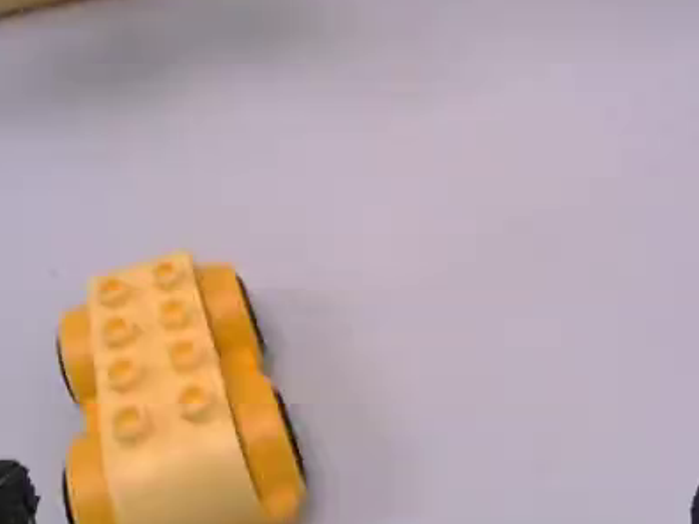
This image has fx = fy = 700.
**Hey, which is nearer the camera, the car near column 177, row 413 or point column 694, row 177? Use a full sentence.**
Of the car near column 177, row 413 and point column 694, row 177, the lower depth value goes to the car near column 177, row 413.

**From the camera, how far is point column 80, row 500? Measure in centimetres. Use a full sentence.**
From the lens, point column 80, row 500 is about 18 cm away.

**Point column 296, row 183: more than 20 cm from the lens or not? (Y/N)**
Y.

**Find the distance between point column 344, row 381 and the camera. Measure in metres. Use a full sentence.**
Point column 344, row 381 has a depth from the camera of 0.23 m.

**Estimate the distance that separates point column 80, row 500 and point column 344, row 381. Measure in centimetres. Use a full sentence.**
Point column 80, row 500 and point column 344, row 381 are 9 cm apart.

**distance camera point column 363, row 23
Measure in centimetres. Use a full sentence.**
Point column 363, row 23 appears at a camera distance of 39 cm.

